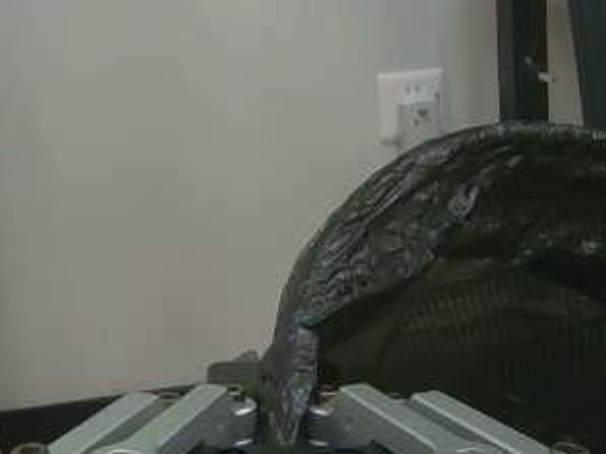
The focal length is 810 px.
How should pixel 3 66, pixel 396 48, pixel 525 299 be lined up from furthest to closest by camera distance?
pixel 396 48 > pixel 3 66 > pixel 525 299

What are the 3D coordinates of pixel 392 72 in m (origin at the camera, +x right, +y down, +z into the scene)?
(0.110, -0.193, 1.014)

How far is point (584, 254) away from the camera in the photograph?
288 mm

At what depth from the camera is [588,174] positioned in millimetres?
267

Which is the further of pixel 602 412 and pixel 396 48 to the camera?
pixel 396 48

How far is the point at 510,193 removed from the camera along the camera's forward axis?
267 millimetres

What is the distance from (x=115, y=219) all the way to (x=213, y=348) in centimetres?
21.2

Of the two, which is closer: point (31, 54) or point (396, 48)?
point (31, 54)

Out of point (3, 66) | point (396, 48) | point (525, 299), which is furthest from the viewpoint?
point (396, 48)

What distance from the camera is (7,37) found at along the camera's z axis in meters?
0.912

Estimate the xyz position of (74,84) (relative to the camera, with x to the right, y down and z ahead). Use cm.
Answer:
(-27.3, -17.0, 94.1)

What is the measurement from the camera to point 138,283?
101.4 cm

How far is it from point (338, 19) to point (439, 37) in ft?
0.427

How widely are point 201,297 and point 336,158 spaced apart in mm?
247

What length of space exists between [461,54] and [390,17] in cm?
10.4

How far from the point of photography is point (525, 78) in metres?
0.887

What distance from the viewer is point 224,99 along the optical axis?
98.1 centimetres

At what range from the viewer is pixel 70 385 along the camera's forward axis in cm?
102.7

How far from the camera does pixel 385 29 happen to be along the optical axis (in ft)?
3.283

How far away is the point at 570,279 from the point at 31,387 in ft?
2.846

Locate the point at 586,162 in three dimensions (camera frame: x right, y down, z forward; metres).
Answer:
(0.090, -0.021, 0.264)

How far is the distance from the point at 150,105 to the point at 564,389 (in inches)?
29.22
